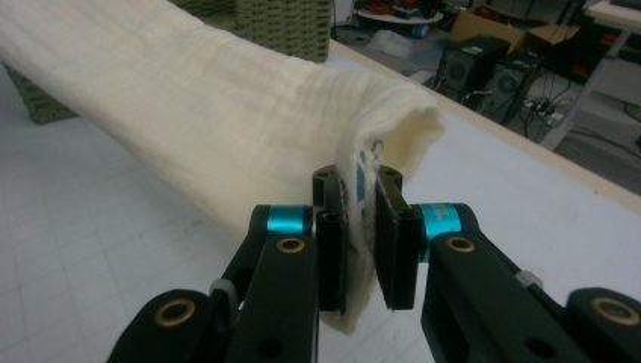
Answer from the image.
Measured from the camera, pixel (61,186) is 10.8 inches away.
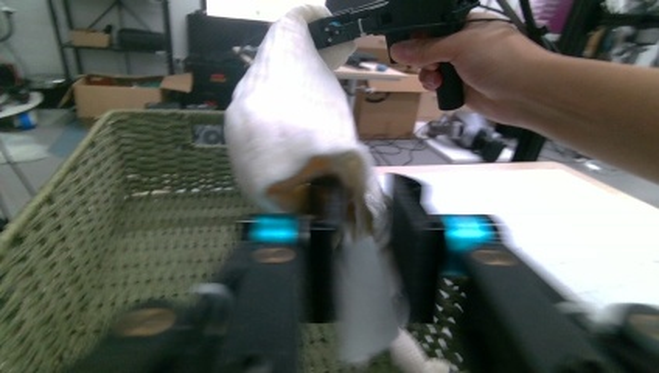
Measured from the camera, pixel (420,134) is 115.3 inches away.
